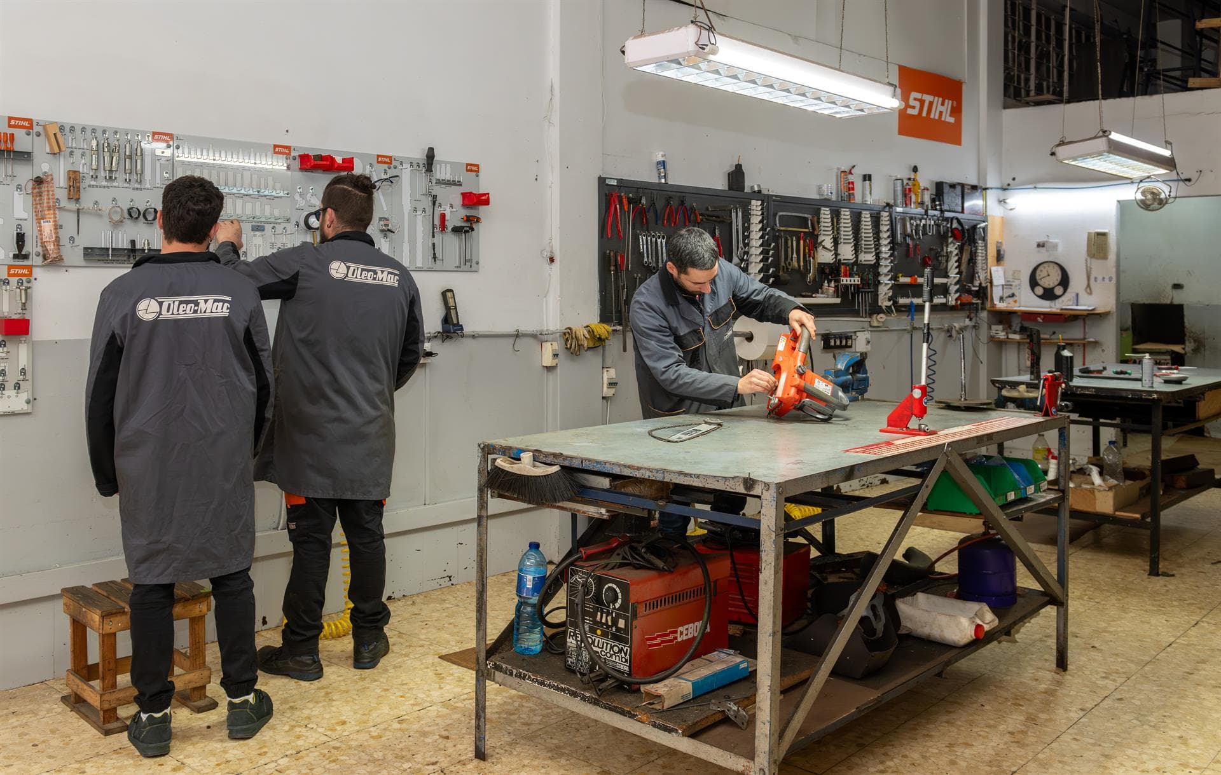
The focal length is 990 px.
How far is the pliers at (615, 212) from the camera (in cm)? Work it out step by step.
Opposite edges: (619, 193), (615, 238)
Real size across the line of sight ≈ 22.1 cm
Size in the image = √((619 - 615)² + (238 - 193)²) = 45 px
Depth = focal length · real size / size in the image = 990 · 22.1 / 45 = 486.2 cm
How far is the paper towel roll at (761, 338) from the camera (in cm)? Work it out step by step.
Opposite edges: (733, 330), (788, 330)
Real size across the line of sight ≈ 27.0 cm
Size in the image = 788 - 733 = 55 px
Depth = focal length · real size / size in the image = 990 · 27.0 / 55 = 486.0 cm
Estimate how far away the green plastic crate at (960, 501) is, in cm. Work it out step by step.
Opposite edges: (925, 507), (1019, 481)
Real size across the line of sight ≈ 31.1 cm
Size in the image = √((1019 - 925)² + (507 - 481)²) = 98 px
Depth = focal length · real size / size in the image = 990 · 31.1 / 98 = 314.2 cm
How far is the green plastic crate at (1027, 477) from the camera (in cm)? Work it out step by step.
Opposite edges: (1008, 457), (1029, 496)
Real size across the line of sight ≈ 14.9 cm
Size in the image = √((1029 - 1008)² + (496 - 457)²) = 44 px
Depth = focal length · real size / size in the image = 990 · 14.9 / 44 = 335.2 cm
